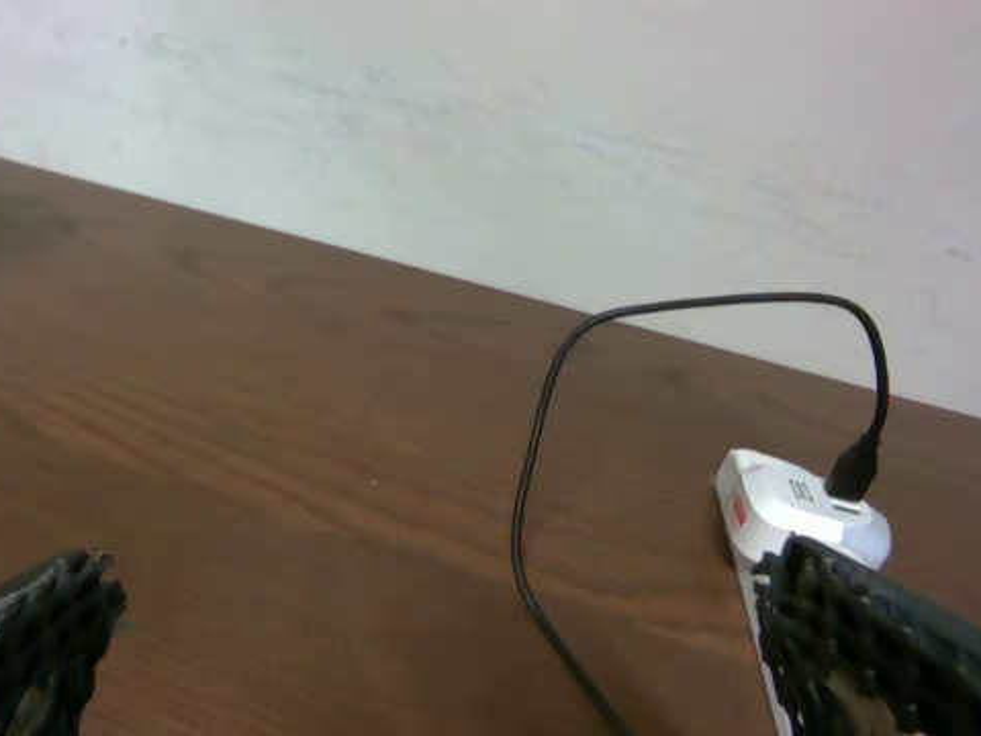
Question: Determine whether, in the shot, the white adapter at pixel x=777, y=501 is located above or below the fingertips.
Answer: Above

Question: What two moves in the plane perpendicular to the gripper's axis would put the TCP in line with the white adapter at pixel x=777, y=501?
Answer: Right: 17.2 centimeters, then down: 12.4 centimeters

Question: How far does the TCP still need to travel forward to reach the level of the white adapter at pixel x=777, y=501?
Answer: 19.5 centimeters

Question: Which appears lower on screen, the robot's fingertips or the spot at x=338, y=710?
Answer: The spot at x=338, y=710

